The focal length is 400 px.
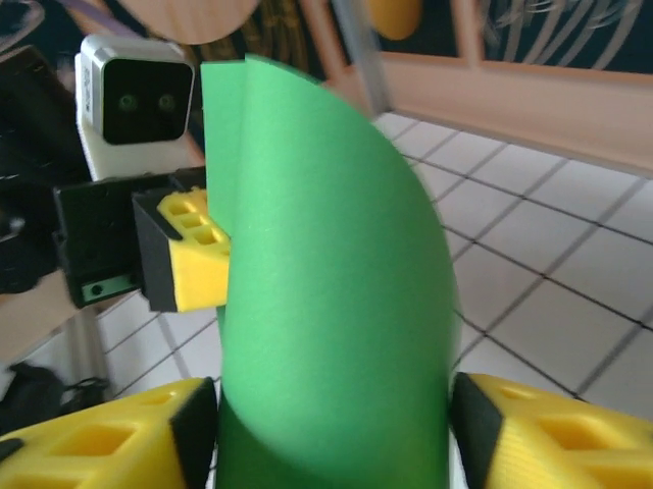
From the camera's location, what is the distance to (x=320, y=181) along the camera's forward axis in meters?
0.08

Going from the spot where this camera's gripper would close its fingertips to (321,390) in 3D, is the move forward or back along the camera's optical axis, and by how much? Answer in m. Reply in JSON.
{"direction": "back", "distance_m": 0.018}

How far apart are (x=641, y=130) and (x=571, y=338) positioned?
0.996ft

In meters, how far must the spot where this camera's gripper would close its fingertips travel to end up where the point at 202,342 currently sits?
0.53

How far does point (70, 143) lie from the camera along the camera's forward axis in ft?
0.78

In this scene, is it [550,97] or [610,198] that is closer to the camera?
[610,198]

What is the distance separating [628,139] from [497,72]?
0.21 meters

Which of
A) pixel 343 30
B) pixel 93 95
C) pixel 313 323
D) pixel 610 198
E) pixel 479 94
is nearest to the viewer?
pixel 313 323

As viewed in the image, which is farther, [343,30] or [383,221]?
[343,30]

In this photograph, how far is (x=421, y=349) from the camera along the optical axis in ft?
0.27

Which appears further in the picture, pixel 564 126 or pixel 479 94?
pixel 479 94

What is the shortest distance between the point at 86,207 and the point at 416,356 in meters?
0.17

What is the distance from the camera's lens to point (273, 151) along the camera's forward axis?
0.268 feet

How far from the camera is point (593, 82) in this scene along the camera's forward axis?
0.52 m

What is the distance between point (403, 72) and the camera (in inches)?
31.39

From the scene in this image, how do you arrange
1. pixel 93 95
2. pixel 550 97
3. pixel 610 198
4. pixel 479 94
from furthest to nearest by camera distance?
pixel 479 94, pixel 550 97, pixel 610 198, pixel 93 95

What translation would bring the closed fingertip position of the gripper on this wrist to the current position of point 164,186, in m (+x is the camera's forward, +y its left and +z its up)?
(0.117, 0.086, 0.067)

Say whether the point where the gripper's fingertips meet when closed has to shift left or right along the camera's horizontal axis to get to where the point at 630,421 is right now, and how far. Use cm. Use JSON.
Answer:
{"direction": "right", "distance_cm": 4.9}

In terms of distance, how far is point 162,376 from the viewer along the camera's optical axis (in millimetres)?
558

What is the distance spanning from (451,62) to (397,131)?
158mm

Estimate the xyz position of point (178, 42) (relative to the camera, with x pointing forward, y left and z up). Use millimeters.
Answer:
(657, 244, 340)

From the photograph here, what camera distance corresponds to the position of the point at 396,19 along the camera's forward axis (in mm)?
730

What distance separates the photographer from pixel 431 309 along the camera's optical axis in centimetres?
8.5

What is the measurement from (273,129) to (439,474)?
81mm

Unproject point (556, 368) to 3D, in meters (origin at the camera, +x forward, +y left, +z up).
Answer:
(0.381, -0.220, -0.114)

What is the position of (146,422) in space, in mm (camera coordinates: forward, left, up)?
(70, 31, -30)

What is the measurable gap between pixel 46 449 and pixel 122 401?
0.01m
